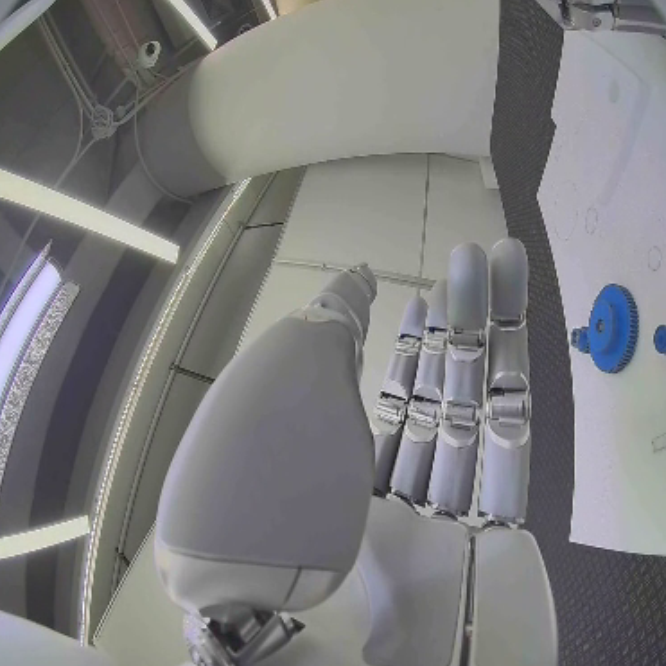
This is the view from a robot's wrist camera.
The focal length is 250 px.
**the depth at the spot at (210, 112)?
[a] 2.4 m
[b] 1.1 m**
b

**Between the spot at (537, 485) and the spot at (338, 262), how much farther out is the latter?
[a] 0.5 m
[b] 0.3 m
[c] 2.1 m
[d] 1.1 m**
d

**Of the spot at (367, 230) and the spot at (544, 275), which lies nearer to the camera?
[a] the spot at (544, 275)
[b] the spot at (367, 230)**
a

